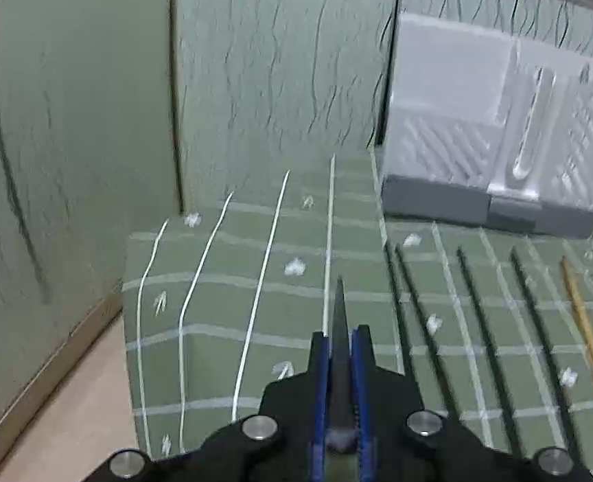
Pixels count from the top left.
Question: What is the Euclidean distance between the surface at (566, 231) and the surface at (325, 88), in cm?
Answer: approx 52.6 cm

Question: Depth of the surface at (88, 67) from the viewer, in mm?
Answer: Looks like 608 mm.

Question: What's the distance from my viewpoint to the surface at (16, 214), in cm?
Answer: About 54.3 cm.

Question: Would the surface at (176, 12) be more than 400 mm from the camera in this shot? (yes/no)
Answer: yes

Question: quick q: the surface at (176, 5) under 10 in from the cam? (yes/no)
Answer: no

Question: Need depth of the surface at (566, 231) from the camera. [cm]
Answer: Looks like 37.0 cm.

